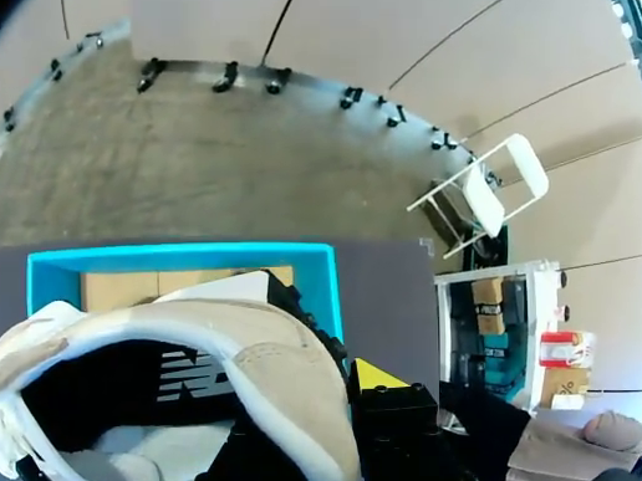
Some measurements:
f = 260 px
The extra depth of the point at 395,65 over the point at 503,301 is 10 inches.
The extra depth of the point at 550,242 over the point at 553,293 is 13 inches.
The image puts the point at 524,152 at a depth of 46 inches.
